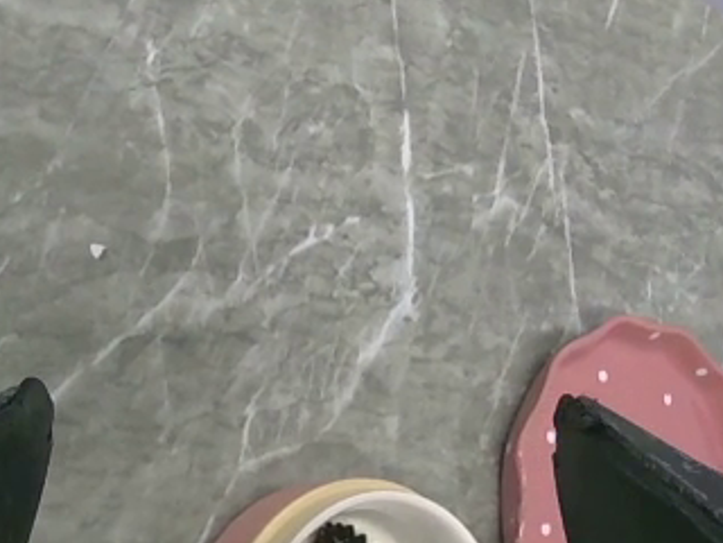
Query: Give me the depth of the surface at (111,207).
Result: 34.0 centimeters
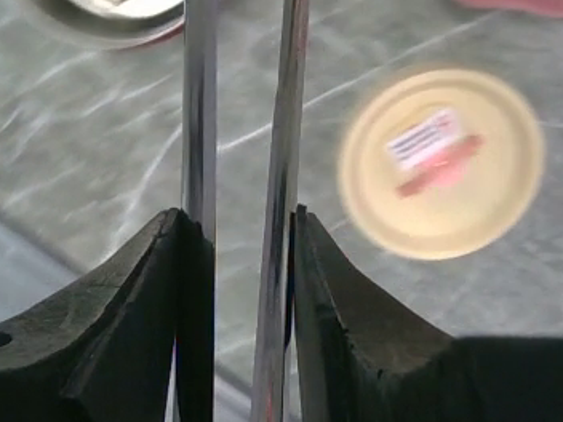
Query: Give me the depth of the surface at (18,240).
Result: 38.4 centimeters
